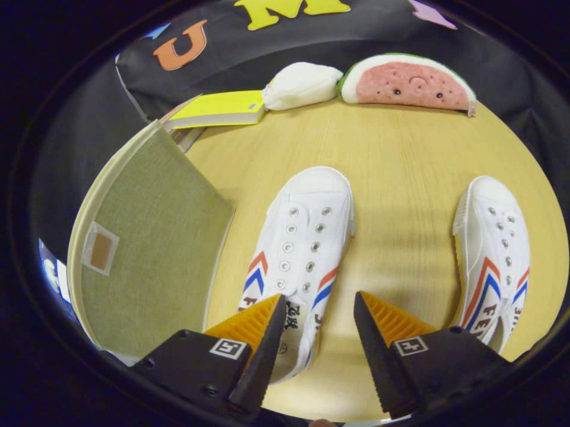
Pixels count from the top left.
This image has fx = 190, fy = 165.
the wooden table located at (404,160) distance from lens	20.9 cm
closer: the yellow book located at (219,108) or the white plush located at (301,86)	The white plush
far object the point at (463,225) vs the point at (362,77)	The point at (362,77)
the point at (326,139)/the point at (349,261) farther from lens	The point at (326,139)
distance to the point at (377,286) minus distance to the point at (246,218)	-10.3 cm
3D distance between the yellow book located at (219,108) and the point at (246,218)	37.1 cm
